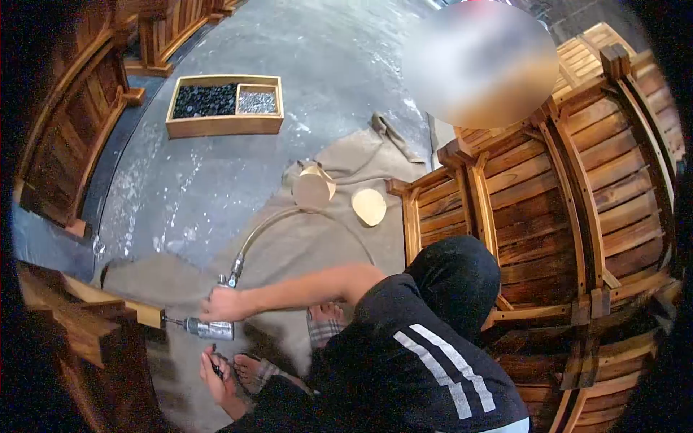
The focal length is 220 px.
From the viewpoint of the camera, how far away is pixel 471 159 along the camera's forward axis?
0.570 meters

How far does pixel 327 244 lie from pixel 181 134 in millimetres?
554

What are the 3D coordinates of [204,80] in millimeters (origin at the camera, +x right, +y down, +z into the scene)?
(-481, -423, 508)

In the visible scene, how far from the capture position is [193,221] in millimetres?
466

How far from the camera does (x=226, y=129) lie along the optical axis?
54.3 centimetres

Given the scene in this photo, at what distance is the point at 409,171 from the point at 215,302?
0.840m

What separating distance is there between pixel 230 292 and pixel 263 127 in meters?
0.472

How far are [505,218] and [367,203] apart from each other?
426 mm

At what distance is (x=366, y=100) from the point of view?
3.109 ft

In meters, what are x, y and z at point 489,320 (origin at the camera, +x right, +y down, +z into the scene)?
(0.335, 0.268, 0.418)

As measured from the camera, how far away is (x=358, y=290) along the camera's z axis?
33.1 centimetres

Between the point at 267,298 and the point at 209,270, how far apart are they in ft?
0.678

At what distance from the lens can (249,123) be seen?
56.9 centimetres

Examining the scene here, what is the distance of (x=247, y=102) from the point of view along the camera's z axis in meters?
0.582

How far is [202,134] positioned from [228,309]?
0.488 meters

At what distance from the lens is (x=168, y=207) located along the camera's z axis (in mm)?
429

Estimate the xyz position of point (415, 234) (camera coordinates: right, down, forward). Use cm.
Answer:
(23.0, 8.8, 78.6)

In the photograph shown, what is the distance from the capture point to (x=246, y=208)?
549 millimetres
